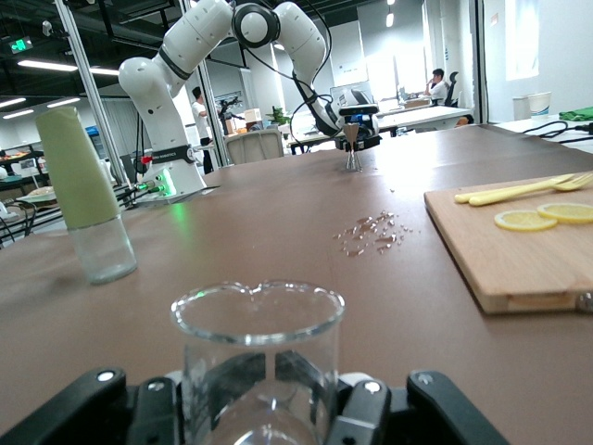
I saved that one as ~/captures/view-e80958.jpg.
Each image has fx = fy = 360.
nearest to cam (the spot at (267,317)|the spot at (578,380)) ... The spot at (267,317).
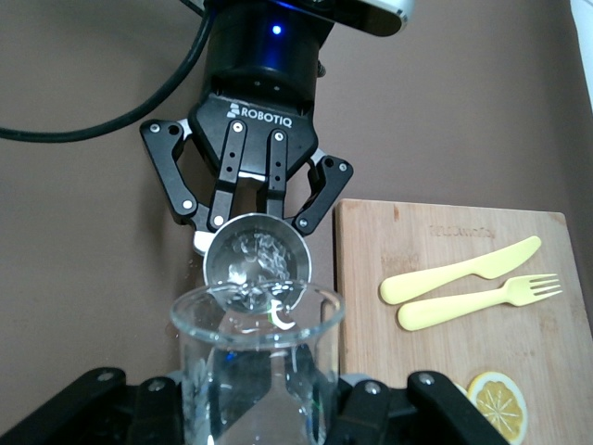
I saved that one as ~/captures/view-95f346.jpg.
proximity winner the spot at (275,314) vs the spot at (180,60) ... The spot at (275,314).
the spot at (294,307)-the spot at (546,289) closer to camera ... The spot at (294,307).
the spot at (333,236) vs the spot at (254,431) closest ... The spot at (254,431).
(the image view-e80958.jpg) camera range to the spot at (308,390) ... 12 cm.
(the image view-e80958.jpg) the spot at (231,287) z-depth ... 16 cm.
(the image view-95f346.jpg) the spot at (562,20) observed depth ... 47 cm.
